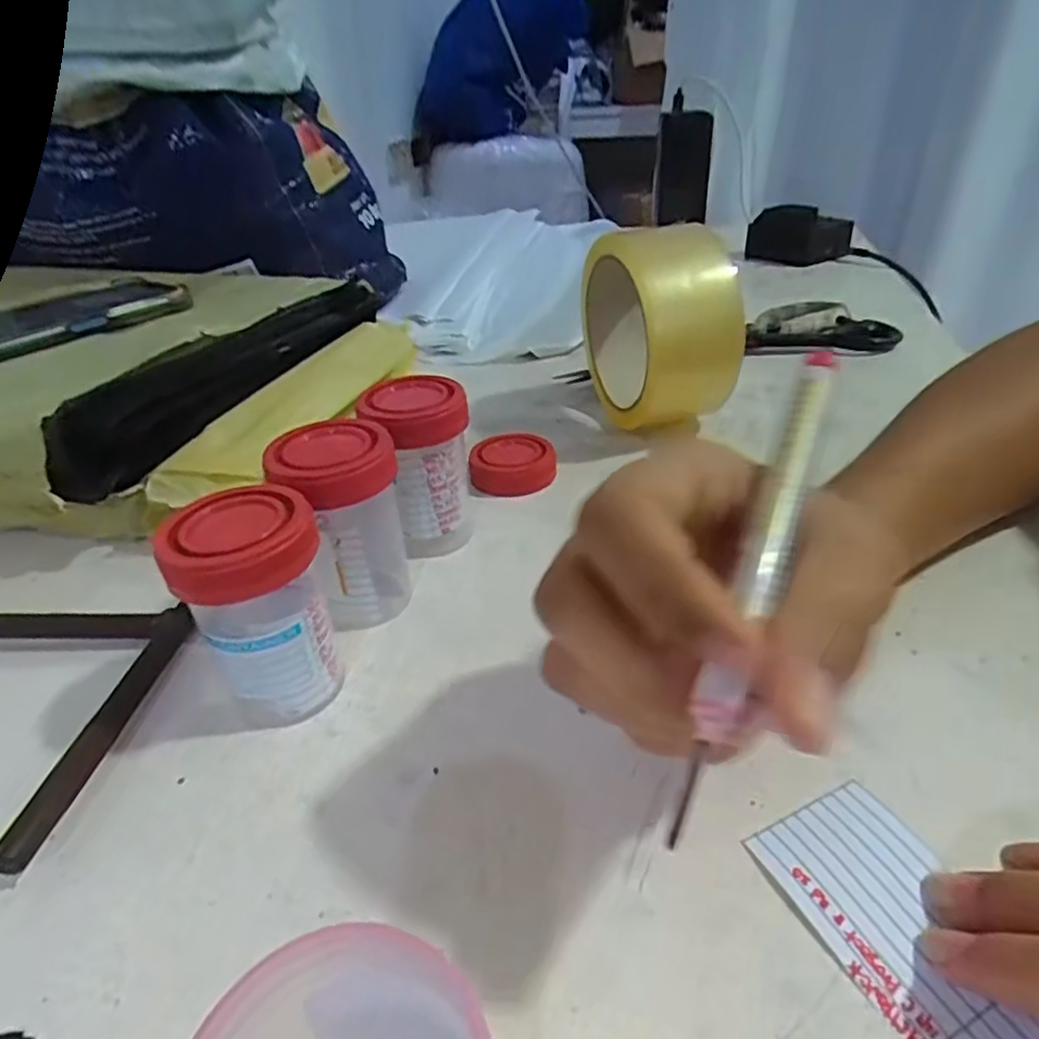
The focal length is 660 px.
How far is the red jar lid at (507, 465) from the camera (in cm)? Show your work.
Edge pixels: (468, 465), (556, 465)
Actual span ≈ 4.5 cm
Span in the image = 556 - 468 = 88 px
Distance = focal length · actual span / span in the image = 660 · 4.5 / 88 = 33.8 cm
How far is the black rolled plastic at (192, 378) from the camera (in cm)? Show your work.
Edge pixels: (45, 474), (382, 306)
Actual span ≈ 19.9 cm
Span in the image = √((382 - 45)² + (474 - 306)²) = 377 px
Distance = focal length · actual span / span in the image = 660 · 19.9 / 377 = 34.8 cm
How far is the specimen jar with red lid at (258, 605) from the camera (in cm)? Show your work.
Edge pixels: (212, 493), (320, 711)
Actual span ≈ 7.5 cm
Span in the image = √((320 - 212)² + (711 - 493)²) = 243 px
Distance = focal length · actual span / span in the image = 660 · 7.5 / 243 = 20.4 cm
